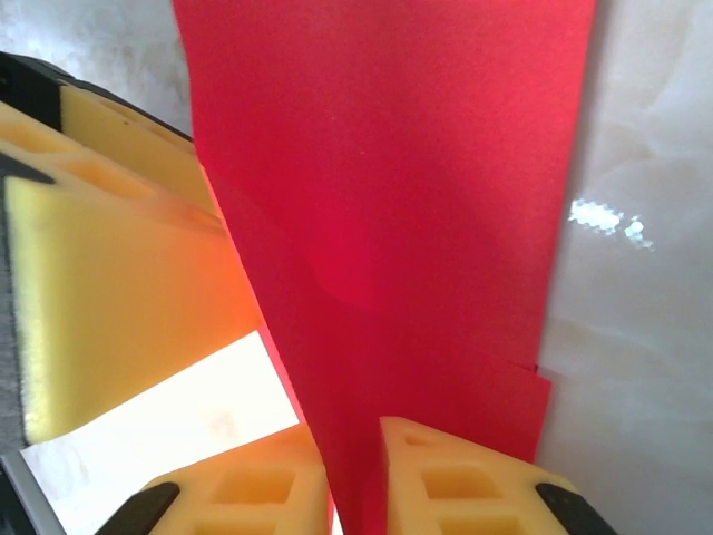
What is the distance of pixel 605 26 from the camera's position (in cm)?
6.8

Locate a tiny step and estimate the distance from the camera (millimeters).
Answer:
(537, 373), 80 millimeters

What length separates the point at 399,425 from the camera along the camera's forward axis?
3.29 inches

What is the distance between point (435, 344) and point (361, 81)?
0.06 metres

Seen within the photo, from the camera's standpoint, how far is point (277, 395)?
12.5 centimetres

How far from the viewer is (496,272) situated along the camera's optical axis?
81 millimetres

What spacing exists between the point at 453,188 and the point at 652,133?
1.27 inches

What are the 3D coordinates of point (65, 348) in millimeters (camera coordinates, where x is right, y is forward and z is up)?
(-35, 52, -9)

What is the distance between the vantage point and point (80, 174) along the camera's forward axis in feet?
0.20

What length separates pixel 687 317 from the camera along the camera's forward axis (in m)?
0.07

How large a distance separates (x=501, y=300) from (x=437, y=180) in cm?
2.6

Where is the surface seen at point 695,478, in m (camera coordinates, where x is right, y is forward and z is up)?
(0.052, 0.067, -0.032)

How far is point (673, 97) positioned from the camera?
0.209 feet

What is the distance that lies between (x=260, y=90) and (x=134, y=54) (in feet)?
0.27

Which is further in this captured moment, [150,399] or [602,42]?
[150,399]

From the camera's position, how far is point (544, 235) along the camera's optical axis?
0.08m

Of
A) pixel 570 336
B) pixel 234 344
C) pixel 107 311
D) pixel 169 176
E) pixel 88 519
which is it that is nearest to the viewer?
pixel 107 311
